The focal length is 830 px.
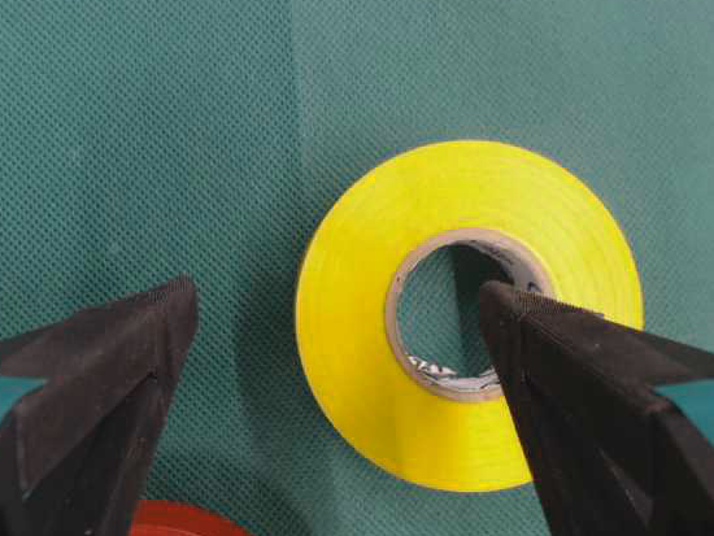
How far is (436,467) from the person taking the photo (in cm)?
17.4

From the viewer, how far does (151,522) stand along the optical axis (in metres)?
0.17

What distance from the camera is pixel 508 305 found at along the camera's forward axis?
153 millimetres

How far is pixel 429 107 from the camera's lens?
0.642 ft

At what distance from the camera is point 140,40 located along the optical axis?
0.614ft

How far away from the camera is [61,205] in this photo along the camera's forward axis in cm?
18.3

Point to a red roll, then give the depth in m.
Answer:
(184, 524), 0.170 m

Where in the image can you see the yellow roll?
(470, 314)

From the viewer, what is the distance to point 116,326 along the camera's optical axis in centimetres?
12.8

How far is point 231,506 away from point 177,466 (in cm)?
1.5

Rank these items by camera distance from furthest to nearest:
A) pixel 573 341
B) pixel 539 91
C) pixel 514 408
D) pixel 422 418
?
1. pixel 539 91
2. pixel 422 418
3. pixel 514 408
4. pixel 573 341

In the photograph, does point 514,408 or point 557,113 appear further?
point 557,113

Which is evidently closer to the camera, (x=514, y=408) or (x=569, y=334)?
(x=569, y=334)

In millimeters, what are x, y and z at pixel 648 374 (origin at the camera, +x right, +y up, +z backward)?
(37, -13, -106)

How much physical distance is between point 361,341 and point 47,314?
0.07m

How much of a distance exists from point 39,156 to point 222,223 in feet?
0.14

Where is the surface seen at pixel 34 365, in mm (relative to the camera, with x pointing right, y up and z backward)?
(-43, -13, -109)

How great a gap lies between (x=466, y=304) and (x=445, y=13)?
6.9cm

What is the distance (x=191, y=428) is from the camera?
185 millimetres
